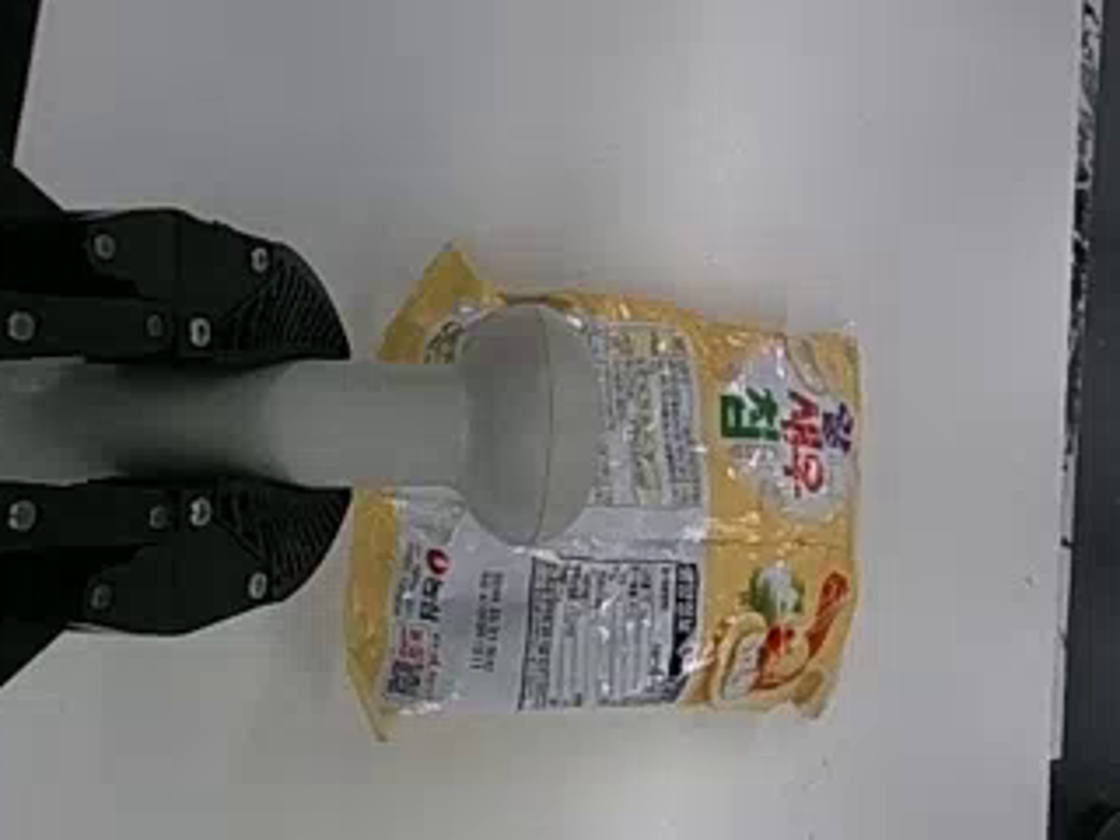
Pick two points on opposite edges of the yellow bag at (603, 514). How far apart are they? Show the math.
True span ≈ 15.5 cm
Endpoints: (599, 706), (608, 297)
Apparent span = √((608 - 599)² + (706 - 297)²) = 409 px
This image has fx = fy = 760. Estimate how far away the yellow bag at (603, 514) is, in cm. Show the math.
Depth = focal length × true span / apparent span = 760 × 15.5 / 409 = 28.8 cm
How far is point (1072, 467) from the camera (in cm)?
182.8
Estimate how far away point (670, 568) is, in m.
0.29
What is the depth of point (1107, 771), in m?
1.87
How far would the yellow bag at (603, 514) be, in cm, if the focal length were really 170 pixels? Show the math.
Depth = focal length × true span / apparent span = 170 × 15.5 / 409 = 6.4 cm
